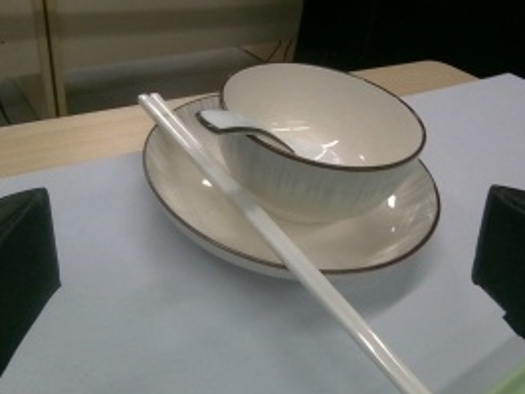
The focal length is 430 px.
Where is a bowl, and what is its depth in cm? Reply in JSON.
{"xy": [319, 107], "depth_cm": 28.0}
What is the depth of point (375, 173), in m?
0.200
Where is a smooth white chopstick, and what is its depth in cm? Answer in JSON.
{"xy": [240, 198], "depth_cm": 22.4}
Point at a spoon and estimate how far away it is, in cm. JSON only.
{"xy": [226, 121], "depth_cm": 18.7}
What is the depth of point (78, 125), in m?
0.372
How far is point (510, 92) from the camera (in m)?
0.495
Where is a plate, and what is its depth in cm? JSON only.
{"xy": [351, 246], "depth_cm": 24.6}
